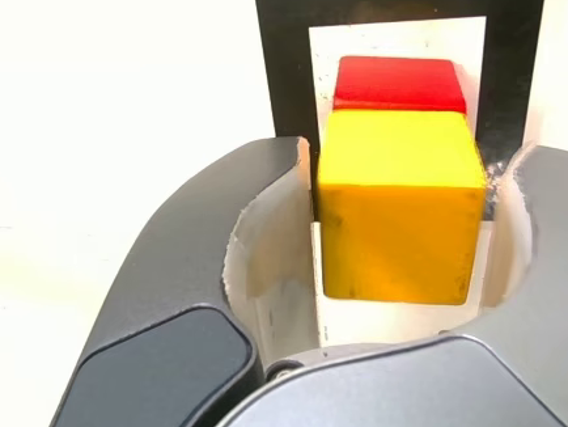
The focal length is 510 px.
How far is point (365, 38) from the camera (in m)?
0.183
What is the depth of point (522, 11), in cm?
17.1
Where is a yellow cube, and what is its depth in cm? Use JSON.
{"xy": [402, 176], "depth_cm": 11.8}
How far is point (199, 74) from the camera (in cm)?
19.9
